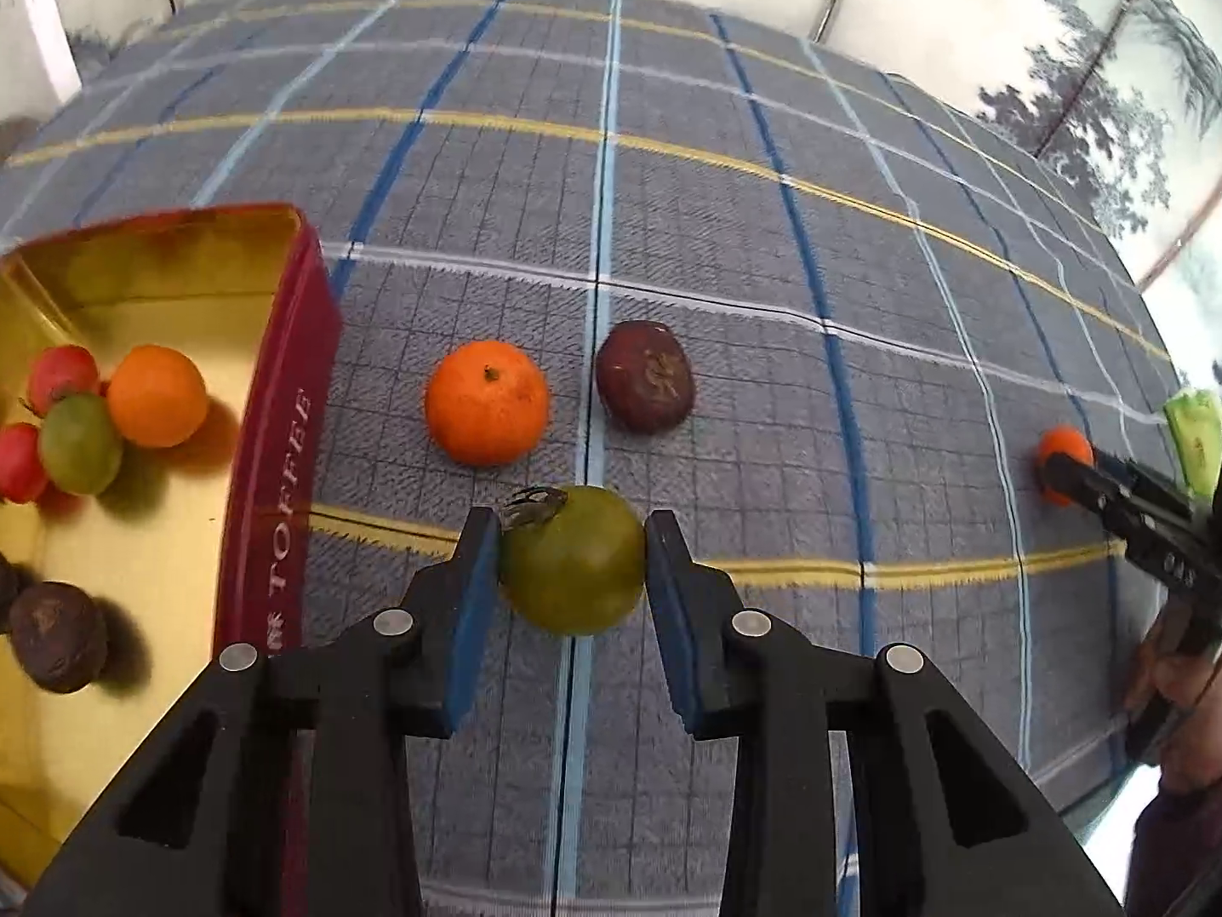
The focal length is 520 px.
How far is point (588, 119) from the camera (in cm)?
27.2
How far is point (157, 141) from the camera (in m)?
0.236
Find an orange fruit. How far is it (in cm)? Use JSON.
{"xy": [157, 392], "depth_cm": 12.8}
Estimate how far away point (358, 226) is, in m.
0.208
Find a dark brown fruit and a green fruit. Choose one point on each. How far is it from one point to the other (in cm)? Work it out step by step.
Dark brown fruit: pixel (644, 381), depth ≈ 15.9 cm
Green fruit: pixel (568, 569), depth ≈ 10.8 cm
Difference in the image plane ≈ 4.7 cm
Depth difference = 15.9 - 10.8 = 5.1 cm
Total distance = √(difference in the image plane² + depth difference²) = √(4.7² + 5.1²) = 6.9 cm
